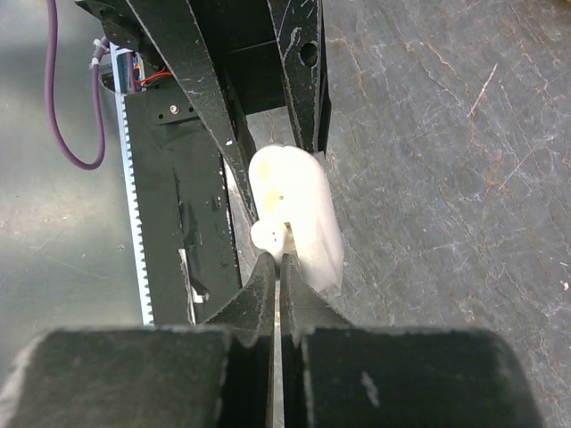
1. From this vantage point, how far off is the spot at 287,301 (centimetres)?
9.6 centimetres
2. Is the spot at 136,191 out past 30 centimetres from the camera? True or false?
true
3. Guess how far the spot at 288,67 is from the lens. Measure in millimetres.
143 millimetres
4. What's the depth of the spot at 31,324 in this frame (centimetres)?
44.8 centimetres
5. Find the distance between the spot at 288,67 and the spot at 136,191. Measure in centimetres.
35.3 centimetres
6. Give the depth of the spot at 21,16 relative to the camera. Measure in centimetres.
48.4 centimetres
